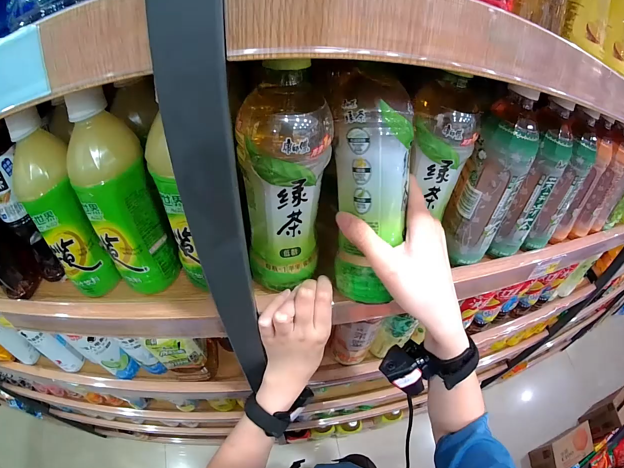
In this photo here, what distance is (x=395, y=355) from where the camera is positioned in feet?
0.855

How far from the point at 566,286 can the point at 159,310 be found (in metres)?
0.800

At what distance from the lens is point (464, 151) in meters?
0.228

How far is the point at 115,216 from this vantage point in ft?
0.658

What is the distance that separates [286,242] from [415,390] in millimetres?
206

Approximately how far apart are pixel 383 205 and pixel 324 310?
103 mm

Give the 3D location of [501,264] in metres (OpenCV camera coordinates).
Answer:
(0.226, 0.039, 0.317)

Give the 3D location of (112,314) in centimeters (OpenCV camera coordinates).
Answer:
(-18.9, 7.8, 24.1)

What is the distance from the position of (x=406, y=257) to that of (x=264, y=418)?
0.736ft

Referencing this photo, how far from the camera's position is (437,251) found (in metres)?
0.230

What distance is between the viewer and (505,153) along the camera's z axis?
21.7 cm

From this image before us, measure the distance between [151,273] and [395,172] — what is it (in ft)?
0.768

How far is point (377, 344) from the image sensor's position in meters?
0.466

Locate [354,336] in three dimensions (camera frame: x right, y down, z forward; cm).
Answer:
(5.8, 14.1, 40.3)

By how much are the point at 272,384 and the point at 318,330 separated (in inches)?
3.54

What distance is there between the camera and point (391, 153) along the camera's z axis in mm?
212

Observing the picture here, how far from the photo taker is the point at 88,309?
0.243m

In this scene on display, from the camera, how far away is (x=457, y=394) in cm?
25.9
